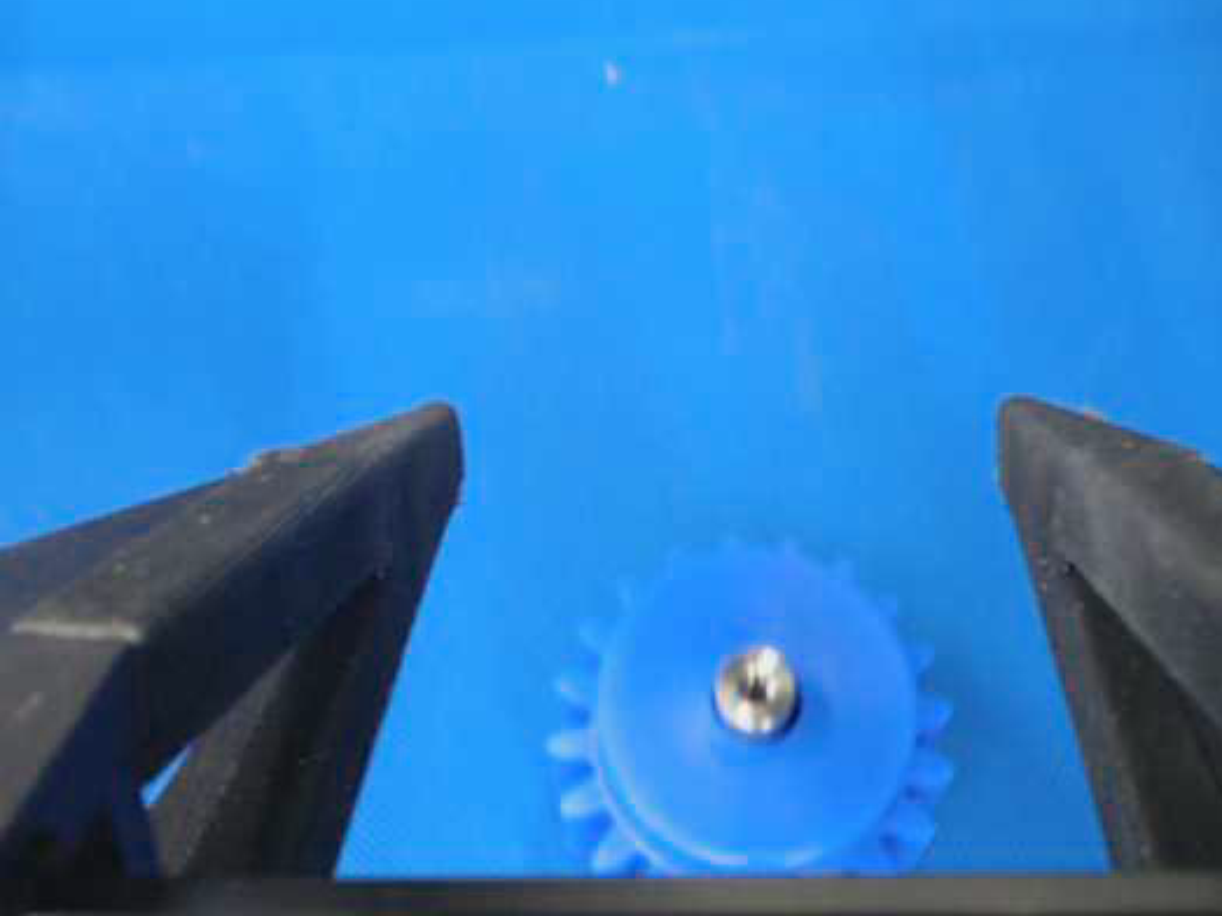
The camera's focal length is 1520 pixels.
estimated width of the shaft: 1.2 centimeters
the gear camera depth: 22.0 centimeters
